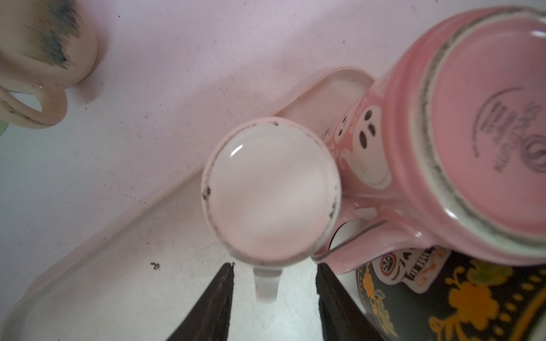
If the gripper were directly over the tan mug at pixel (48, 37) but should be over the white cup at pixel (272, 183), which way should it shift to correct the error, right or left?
right
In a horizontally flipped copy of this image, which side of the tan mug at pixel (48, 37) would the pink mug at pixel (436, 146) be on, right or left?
left
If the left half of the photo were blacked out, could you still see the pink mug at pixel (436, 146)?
yes
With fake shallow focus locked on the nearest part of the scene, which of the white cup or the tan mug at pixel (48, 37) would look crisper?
the white cup
